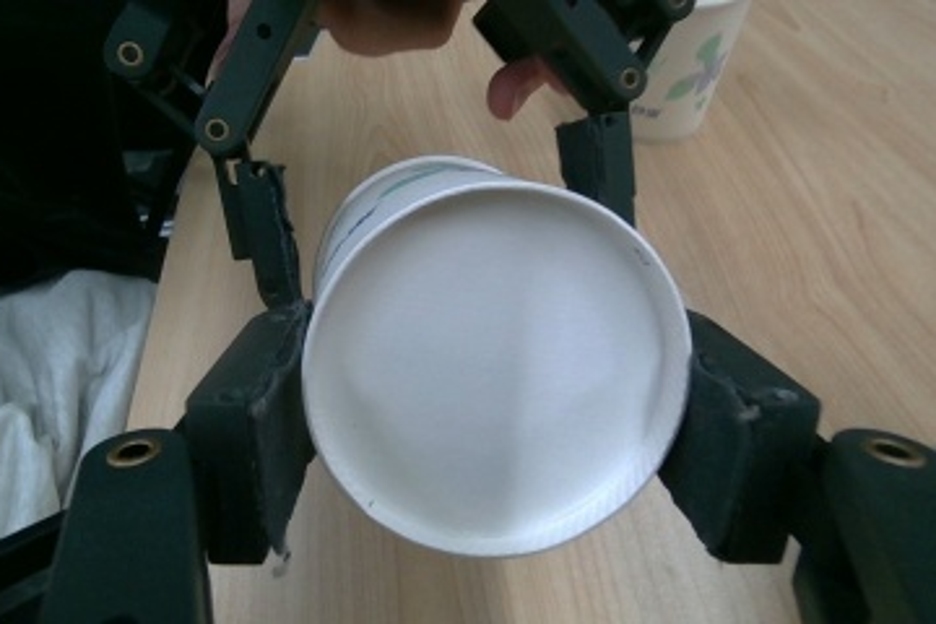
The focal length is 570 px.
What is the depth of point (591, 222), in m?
0.08
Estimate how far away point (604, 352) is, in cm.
8.1
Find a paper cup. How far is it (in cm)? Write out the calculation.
Position in the image: (495, 357)
Edges: (445, 551), (537, 185)
Size in the image = sqrt((537 - 445)**2 + (551 - 185)**2) = 377 px
Actual size ~ 5.4 cm
Distance from the camera = focal length * actual size / size in the image = 570 * 5.4 / 377 = 8.2 cm
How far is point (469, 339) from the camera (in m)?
0.08
